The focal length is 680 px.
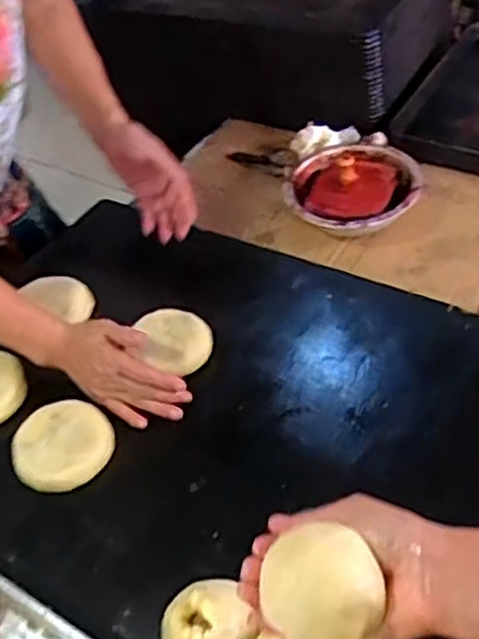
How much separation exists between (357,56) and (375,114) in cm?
11.2

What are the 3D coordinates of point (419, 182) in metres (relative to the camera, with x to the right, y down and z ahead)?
(0.255, -0.193, 0.952)

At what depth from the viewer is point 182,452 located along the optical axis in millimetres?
740

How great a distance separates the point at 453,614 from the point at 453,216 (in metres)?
0.661

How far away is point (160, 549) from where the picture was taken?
674mm

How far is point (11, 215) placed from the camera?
1.206 metres

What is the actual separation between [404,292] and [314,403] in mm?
203

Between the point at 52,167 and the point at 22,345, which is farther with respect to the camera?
the point at 52,167

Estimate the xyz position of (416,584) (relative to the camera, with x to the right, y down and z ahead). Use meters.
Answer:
(0.103, 0.155, 0.391)

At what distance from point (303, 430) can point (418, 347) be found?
0.168m

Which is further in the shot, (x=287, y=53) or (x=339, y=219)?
(x=287, y=53)

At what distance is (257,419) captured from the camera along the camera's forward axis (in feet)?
2.496

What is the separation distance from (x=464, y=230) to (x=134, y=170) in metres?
0.454

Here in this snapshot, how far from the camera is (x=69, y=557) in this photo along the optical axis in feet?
2.230

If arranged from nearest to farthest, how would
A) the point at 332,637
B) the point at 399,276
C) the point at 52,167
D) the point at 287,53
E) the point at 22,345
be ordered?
1. the point at 332,637
2. the point at 22,345
3. the point at 399,276
4. the point at 287,53
5. the point at 52,167

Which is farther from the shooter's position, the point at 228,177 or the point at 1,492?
the point at 228,177

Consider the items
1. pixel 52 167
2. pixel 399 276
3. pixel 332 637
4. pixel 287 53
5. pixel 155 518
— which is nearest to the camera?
pixel 332 637

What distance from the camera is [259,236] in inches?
39.91

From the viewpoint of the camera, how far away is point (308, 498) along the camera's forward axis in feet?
2.259

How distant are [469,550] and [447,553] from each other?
0.012 meters

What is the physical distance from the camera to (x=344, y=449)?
72.1 cm

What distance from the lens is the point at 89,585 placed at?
2.155ft

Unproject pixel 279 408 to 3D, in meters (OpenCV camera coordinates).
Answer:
(0.046, 0.101, 0.767)
